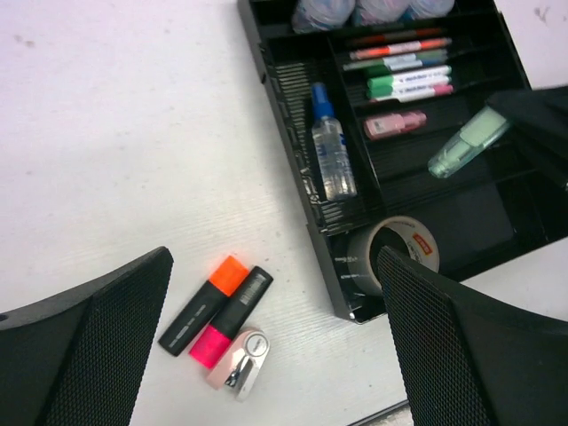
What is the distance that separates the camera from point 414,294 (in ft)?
0.353

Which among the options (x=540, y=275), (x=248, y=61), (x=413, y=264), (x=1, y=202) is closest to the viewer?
(x=413, y=264)

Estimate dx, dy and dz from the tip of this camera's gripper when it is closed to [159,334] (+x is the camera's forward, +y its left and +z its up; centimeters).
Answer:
(17.7, 11.5, -8.8)

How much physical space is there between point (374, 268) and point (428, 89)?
239 mm

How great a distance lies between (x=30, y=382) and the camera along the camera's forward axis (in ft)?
0.234

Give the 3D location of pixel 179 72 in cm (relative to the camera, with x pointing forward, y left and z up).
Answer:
(37.4, 11.9, 15.6)

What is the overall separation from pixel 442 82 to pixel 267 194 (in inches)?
10.86

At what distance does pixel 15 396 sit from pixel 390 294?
114 millimetres

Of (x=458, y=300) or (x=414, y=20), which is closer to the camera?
(x=458, y=300)

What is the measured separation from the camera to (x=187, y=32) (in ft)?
1.258

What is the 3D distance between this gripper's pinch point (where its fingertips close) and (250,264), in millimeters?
213

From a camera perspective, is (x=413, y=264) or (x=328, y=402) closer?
(x=413, y=264)

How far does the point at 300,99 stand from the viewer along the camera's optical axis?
39.7cm

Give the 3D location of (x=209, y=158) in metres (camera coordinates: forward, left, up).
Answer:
(0.366, 0.084, 0.061)

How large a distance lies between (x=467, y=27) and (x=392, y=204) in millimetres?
266

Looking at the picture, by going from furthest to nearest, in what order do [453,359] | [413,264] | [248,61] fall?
1. [248,61]
2. [413,264]
3. [453,359]

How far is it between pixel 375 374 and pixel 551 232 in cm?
28.8

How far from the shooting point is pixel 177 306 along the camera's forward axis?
33.3 cm

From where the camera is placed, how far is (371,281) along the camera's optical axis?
1.119 ft

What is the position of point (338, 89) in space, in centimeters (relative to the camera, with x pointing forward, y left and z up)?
(37.9, -5.4, 13.9)

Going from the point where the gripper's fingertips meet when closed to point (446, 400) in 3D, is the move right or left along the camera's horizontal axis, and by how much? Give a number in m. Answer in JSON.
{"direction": "right", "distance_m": 0.048}

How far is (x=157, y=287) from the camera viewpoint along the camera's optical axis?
13.7 cm

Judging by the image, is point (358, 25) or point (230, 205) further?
point (358, 25)

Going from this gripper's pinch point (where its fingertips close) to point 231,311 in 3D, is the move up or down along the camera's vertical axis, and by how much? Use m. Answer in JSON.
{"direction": "down", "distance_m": 0.067}

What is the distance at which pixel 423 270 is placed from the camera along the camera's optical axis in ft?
0.371

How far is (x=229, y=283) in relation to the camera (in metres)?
0.334

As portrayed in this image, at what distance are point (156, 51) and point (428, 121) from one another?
0.332 meters
